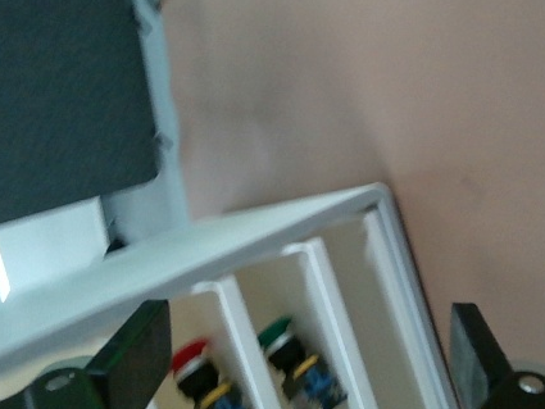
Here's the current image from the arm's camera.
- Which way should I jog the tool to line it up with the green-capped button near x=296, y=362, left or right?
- left
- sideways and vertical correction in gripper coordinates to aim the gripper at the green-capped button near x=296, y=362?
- left 2 cm; down 12 cm
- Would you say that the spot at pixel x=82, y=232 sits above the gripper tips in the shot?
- yes
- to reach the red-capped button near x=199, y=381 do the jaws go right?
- no
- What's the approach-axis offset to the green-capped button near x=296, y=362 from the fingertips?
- 20 cm
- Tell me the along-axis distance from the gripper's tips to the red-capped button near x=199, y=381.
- 17 cm
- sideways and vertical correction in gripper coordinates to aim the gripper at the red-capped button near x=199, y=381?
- left 9 cm; down 12 cm
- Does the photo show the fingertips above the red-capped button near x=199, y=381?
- yes
